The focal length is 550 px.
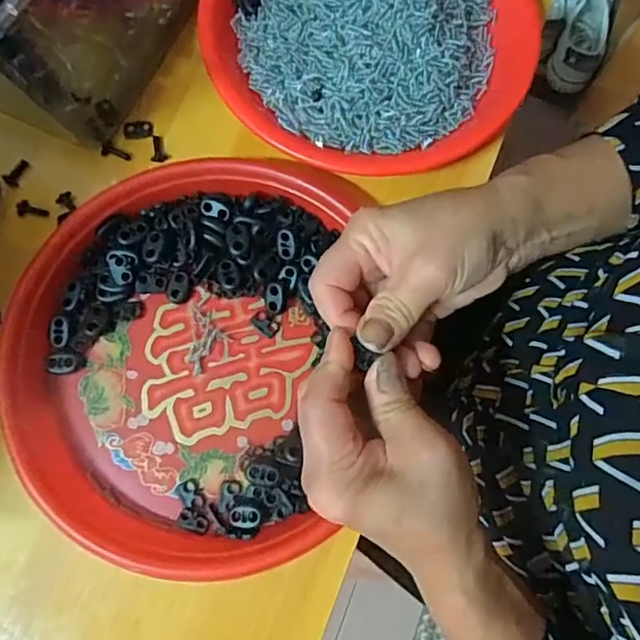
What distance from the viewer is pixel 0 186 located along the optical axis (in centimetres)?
37.8

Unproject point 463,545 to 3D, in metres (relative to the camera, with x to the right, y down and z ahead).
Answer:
(0.063, 0.097, 0.245)

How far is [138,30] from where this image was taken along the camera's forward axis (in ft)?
1.204

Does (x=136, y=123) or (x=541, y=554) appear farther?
(x=136, y=123)

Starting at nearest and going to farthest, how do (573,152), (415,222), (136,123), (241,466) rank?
(415,222) < (573,152) < (241,466) < (136,123)

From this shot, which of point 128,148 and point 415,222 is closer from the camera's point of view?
point 415,222

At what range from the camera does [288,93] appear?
356 mm

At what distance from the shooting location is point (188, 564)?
0.310m

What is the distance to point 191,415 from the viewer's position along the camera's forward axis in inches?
13.65

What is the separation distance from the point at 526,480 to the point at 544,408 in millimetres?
42

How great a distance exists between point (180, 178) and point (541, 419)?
0.261 meters

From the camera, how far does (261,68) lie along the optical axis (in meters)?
0.366

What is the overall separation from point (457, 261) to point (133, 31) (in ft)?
0.897

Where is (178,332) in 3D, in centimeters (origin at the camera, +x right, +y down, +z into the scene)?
(-8.7, 0.6, 35.4)

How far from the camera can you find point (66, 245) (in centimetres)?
34.8

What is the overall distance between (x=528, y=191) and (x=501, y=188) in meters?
0.014

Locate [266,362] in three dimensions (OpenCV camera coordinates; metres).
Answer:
(-0.032, 0.025, 0.350)

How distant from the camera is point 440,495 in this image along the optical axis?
23.7 centimetres

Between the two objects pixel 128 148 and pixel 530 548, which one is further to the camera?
pixel 128 148

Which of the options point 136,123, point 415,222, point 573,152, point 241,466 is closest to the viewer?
point 415,222

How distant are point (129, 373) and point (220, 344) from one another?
0.188 ft

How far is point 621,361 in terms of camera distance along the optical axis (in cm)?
22.0

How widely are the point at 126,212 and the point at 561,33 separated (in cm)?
79.7
